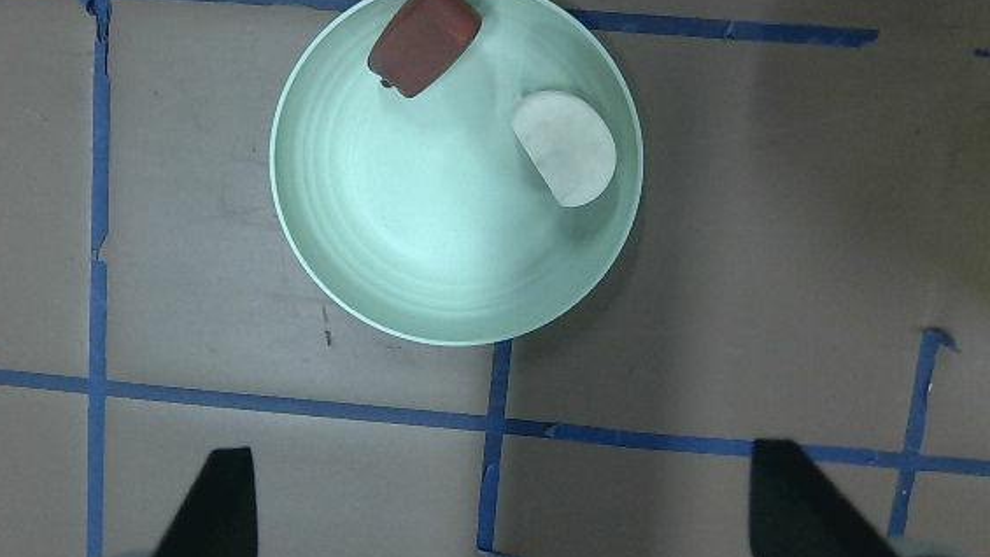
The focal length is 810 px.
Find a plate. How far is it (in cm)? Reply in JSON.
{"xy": [419, 216], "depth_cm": 46.0}
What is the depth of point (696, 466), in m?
0.480
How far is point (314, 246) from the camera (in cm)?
44.7
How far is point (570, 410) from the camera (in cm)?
47.9
